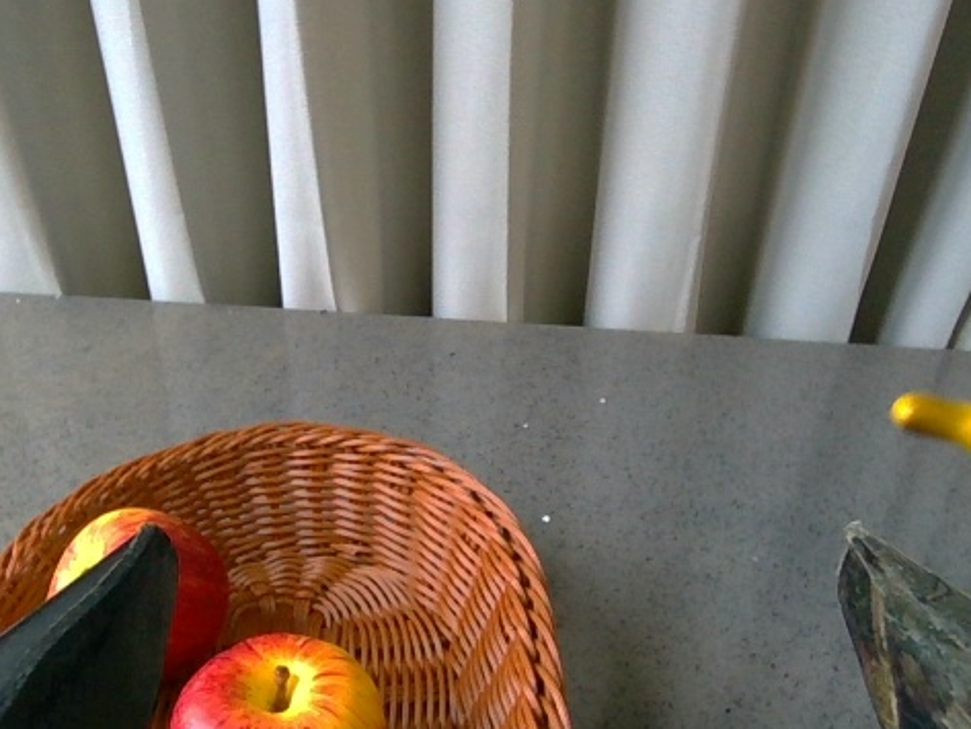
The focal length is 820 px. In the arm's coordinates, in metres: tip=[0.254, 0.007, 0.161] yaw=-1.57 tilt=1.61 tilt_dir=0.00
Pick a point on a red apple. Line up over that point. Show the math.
Red apple: at (278, 725)
Where the gripper would land: below the picture
Error right in the picture ≈ -0.052 m
Error up in the picture ≈ 0.099 m
Picture right, in the arm's axes = (cos(yaw), sin(yaw)) = (cos(-1.57), sin(-1.57)) = (0.001, -1.000)
Picture up, in the arm's axes = (-sin(yaw), cos(yaw)) = (1.000, 0.001)
Move = error right × picture right + error up × picture up = -0.052 × (0.001, -1.000) + 0.099 × (1.000, 0.001) = (0.099, 0.052) m
Target = tip + move = (0.254, 0.007) + (0.099, 0.052) = (0.353, 0.059) m
Distance to move = √(0.099² + 0.052²) = 0.112 m
Lined up to begin with (within 0.02 m)? 0.112 ≥ 0.02, so no
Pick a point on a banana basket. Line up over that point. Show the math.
Banana basket: at (356, 536)
Where the gripper would land: below the picture
Error right in the picture ≈ -0.039 m
Error up in the picture ≈ 0.257 m
Picture right, in the arm's axes = (cos(yaw), sin(yaw)) = (cos(-1.57), sin(-1.57)) = (0.001, -1.000)
Picture up, in the arm's axes = (-sin(yaw), cos(yaw)) = (1.000, 0.001)
Move = error right × picture right + error up × picture up = -0.039 × (0.001, -1.000) + 0.257 × (1.000, 0.001) = (0.257, 0.039) m
Target = tip + move = (0.254, 0.007) + (0.257, 0.039) = (0.511, 0.046) m
Distance to move = √(0.257² + 0.039²) = 0.260 m
Lined up to begin with (within 0.02 m)? 0.260 ≥ 0.02, so no
